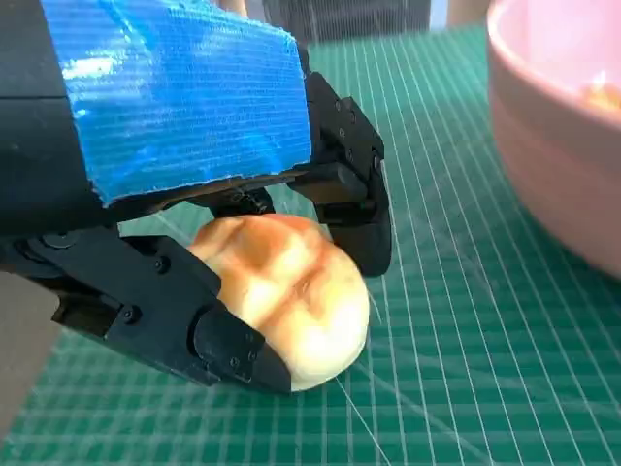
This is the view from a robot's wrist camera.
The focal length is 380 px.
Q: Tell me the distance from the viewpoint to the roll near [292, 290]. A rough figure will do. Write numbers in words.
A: Five inches
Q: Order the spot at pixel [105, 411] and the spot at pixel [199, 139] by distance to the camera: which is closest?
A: The spot at pixel [199, 139]
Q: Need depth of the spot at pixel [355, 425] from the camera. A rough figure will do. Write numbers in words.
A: Six inches
